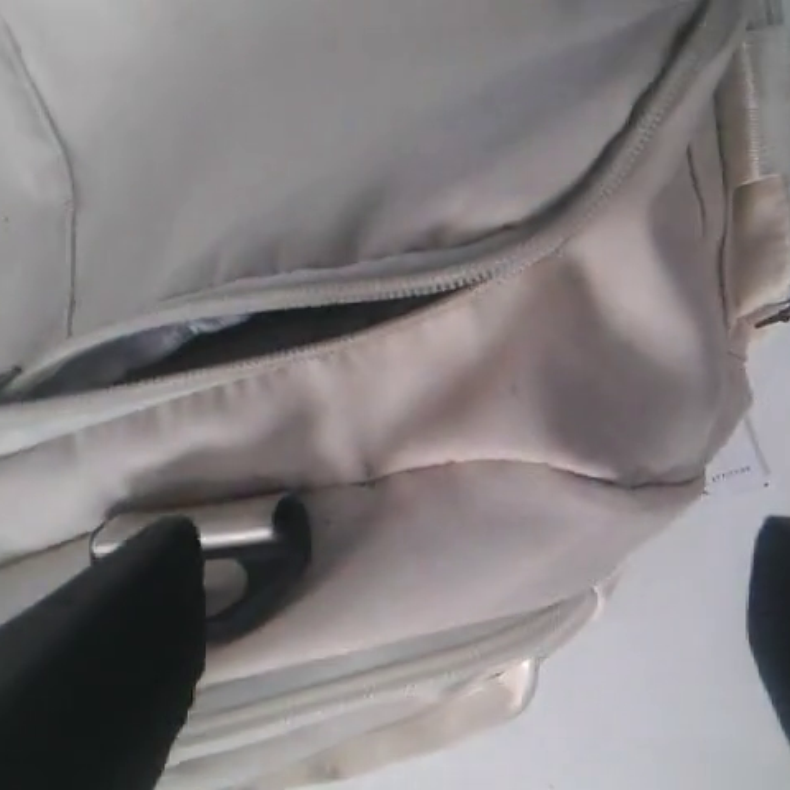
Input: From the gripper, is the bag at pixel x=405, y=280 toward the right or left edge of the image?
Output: Left.
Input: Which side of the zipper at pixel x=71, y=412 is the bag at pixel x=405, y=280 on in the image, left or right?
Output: Right.
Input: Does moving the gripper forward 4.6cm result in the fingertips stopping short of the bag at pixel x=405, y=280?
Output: Yep.
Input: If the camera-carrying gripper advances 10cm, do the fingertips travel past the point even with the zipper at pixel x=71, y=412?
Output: Yep.
